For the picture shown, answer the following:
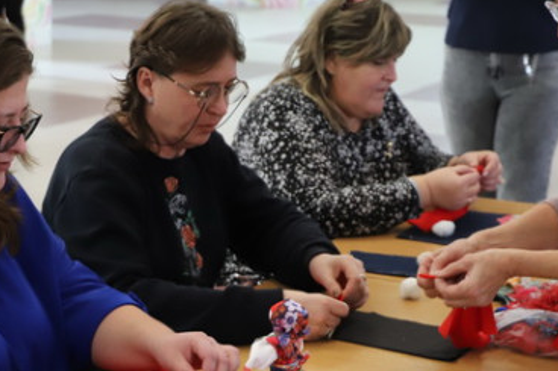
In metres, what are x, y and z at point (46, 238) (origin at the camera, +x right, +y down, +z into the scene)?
(-0.38, 0.09, 1.93)

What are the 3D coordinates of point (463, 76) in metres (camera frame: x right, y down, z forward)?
(0.60, -0.35, 3.88)

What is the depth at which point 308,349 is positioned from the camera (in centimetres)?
213

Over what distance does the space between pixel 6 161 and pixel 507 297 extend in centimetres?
113

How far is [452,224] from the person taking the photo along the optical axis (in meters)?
2.92

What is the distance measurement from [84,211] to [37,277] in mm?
291

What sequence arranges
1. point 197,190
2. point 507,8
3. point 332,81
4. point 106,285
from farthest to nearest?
point 507,8 > point 332,81 > point 197,190 > point 106,285

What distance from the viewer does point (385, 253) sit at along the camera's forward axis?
9.09 ft

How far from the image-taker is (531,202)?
3831 mm

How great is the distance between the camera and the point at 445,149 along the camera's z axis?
674 centimetres

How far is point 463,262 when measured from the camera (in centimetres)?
210

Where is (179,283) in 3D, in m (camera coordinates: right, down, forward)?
(-0.20, 0.20, 2.34)

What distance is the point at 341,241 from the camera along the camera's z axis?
9.39 ft

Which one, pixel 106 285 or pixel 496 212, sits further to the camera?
pixel 496 212

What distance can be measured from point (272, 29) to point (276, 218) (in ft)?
31.5

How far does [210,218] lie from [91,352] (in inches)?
23.0

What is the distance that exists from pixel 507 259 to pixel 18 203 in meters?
0.84

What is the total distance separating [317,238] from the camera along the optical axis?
2503mm

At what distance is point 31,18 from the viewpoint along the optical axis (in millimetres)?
10598

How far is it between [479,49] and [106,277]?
201cm

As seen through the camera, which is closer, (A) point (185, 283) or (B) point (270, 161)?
(A) point (185, 283)

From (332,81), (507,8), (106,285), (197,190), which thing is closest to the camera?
(106,285)

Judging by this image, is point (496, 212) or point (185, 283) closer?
point (185, 283)
